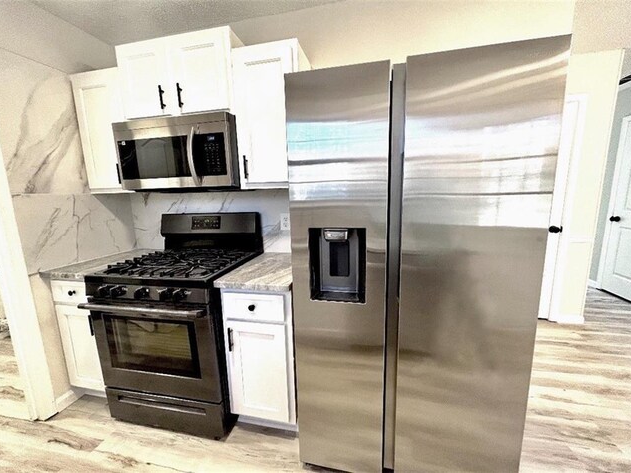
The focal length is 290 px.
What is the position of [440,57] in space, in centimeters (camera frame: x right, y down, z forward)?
(45, -64, 103)

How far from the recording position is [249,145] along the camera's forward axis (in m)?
1.75

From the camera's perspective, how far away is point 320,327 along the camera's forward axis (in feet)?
4.36

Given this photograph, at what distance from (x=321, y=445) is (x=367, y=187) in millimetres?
1288

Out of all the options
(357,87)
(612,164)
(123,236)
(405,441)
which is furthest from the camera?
(612,164)

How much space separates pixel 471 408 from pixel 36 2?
324cm

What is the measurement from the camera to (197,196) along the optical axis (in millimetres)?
2248

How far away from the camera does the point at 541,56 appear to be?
3.16 feet

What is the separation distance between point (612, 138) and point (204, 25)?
4.92 meters

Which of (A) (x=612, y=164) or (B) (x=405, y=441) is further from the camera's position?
(A) (x=612, y=164)

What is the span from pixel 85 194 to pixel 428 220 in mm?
2284

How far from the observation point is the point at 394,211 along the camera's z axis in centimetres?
119

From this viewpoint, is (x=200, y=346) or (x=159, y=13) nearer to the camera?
(x=200, y=346)

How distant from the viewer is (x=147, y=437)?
67.9 inches

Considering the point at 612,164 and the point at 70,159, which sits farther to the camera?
the point at 612,164

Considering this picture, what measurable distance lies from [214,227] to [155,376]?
39.9 inches

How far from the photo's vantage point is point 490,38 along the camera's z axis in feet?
5.74

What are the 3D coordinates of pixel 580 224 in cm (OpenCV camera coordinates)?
(256, -12, 281)

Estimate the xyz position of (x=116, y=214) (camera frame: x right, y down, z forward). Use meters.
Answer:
(-1.58, -0.18, 2.30)

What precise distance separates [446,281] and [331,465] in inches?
43.6

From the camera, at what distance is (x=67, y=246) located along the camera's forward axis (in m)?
1.93

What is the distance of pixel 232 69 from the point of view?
1.67m

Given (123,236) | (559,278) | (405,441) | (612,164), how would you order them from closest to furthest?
(405,441), (123,236), (559,278), (612,164)
